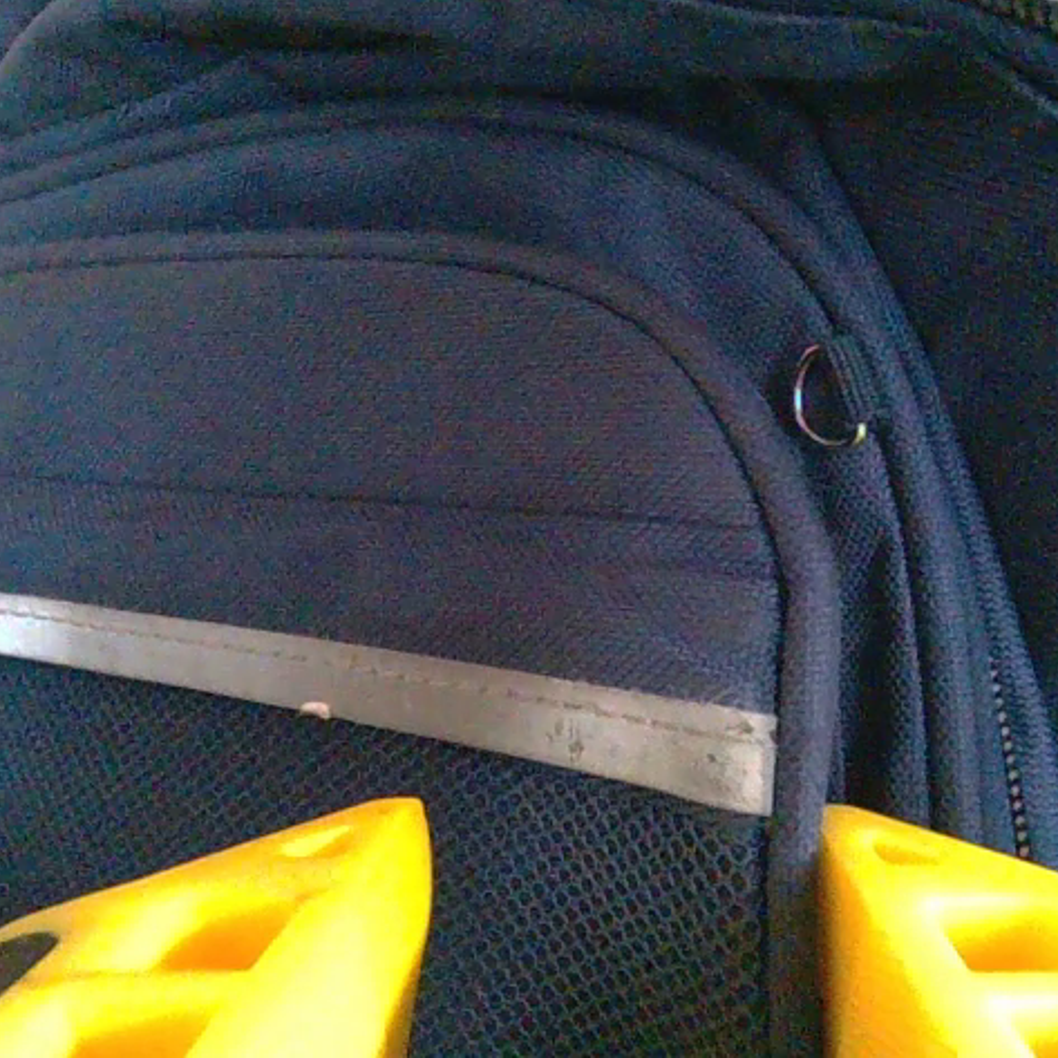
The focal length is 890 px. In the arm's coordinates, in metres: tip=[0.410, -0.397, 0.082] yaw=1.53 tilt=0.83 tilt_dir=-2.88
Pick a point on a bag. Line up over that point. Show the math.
Bag: pixel (705, 410)
Where the gripper would land: (608, 848)
Error right in the image ≈ 0.013 m
Error up in the image ≈ 0.046 m
Image right, in the arm's axes = (cos(yaw), sin(yaw)) = (cos(1.53), sin(1.53)) = (0.041, 0.999)
Image up, in the arm's axes = (-sin(yaw), cos(yaw)) = (-0.999, 0.041)
Move = error right × image right + error up × image up = 0.013 × (0.041, 0.999) + 0.046 × (-0.999, 0.041) = (-0.045, 0.015) m
Goal = tip + move = (0.410, -0.397) + (-0.045, 0.015) = (0.365, -0.382) m
Distance to move = √((-0.045)² + 0.015²) = 0.047 m
Lined up already (within 0.02 m)? 0.047 ≥ 0.02, so no
